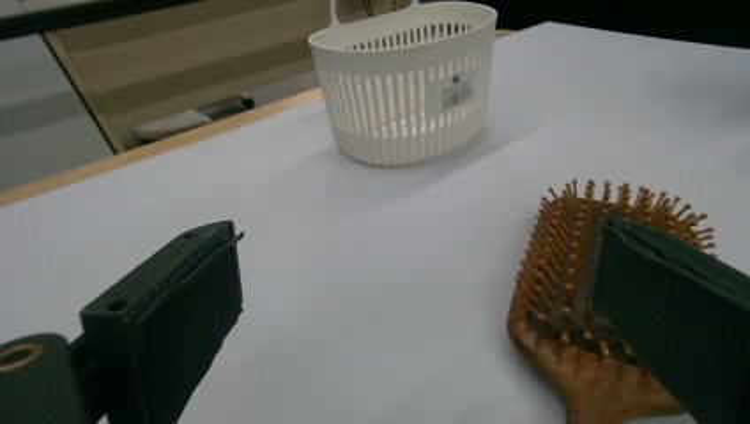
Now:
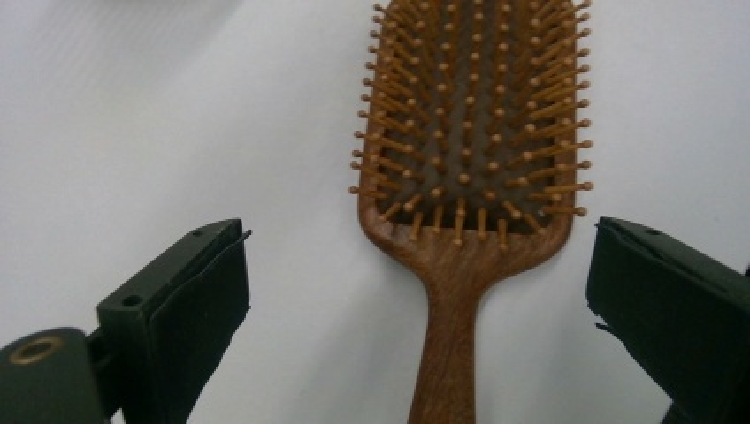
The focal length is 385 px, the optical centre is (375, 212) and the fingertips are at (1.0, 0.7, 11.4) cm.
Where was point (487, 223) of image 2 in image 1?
[629, 357]
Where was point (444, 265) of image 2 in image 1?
[587, 379]
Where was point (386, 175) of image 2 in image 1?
[540, 296]
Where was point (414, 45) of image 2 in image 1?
[575, 225]
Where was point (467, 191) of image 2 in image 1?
[610, 332]
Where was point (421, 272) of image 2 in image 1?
[562, 381]
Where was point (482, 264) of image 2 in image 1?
[624, 389]
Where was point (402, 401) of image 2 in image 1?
out of view
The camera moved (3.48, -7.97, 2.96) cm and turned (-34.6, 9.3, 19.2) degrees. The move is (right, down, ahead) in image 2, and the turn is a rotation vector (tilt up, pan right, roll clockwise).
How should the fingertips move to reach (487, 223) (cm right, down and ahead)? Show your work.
Same point in image 1: (629, 357)
Lens distortion: small
With the camera's turn undone = (629, 357) rotated by (34.6, -9.3, -19.2) degrees = (544, 41)
Disparity in y = 41 − 223 = -182 px
Pixels from centre = 41 − 212 = -171 px
Depth = (focal length × move down − pixels from centre × move ahead) ÷ disparity = (385 × (-7.97) − (-171) × 2.96) ÷ (-182) = (-3068.45 − (-506.16)) ÷ (-182) = -2562.29 ÷ (-182) = 14.1 cm
Right of the camera = (x − centre x) × depth ÷ focal length = (487 − 375) × 14.1 ÷ 385 = 4.1 cm
Down from the camera = (y − centre y) × depth ÷ focal length = (223 − 212) × 14.1 ÷ 385 = 0.4 cm
From the fingertips = (right, down, depth) − fingertips = (4.1, 0.4, 14.1) − (1.0, 0.7, 11.4) = (3.1, -0.3, 2.7) cm
Between the fingers? no
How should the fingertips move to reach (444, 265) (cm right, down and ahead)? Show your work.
Same point in image 1: (587, 379)
Lens distortion: small
With the camera's turn undone = (587, 379) rotated by (34.6, -9.3, -19.2) degrees = (509, 75)
Disparity in y = 75 − 265 = -190 px
Pixels from centre = 75 − 212 = -137 px
Depth = (focal length × move down − pixels from centre × move ahead) ÷ disparity = (385 × (-7.97) − (-137) × 2.96) ÷ (-190) = (-3068.45 − (-405.52)) ÷ (-190) = -2662.93 ÷ (-190) = 14.0 cm
Right of the camera = (x − centre x) × depth ÷ focal length = (444 − 375) × 14.0 ÷ 385 = 2.5 cm
Down from the camera = (y − centre y) × depth ÷ focal length = (265 − 212) × 14.0 ÷ 385 = 1.9 cm
From the fingertips = (right, down, depth) − fingertips = (2.5, 1.9, 14.0) − (1.0, 0.7, 11.4) = (1.5, 1.2, 2.6) cm
Between the fingers? no
